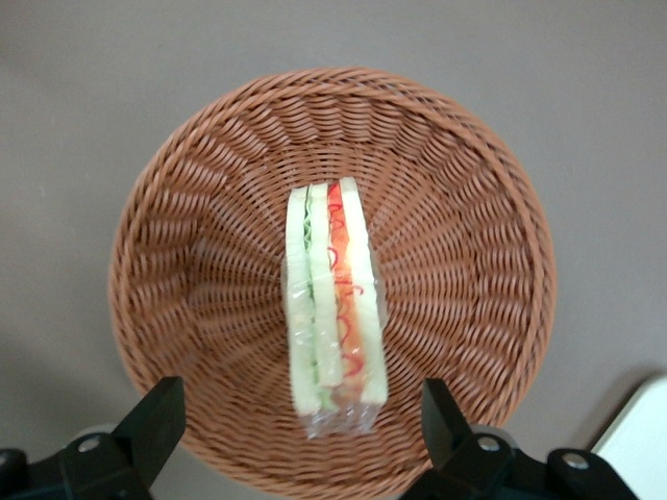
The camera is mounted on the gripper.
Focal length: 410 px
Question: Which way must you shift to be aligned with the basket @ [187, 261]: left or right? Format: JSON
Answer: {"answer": "left"}

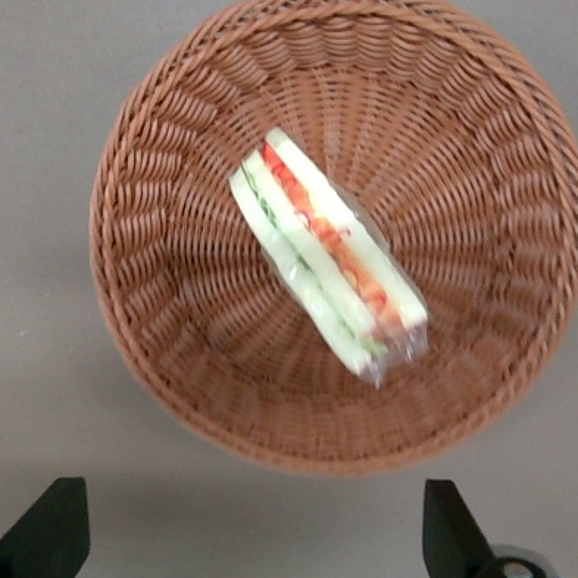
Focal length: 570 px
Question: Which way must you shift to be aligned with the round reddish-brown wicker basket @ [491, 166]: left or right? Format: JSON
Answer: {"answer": "right"}

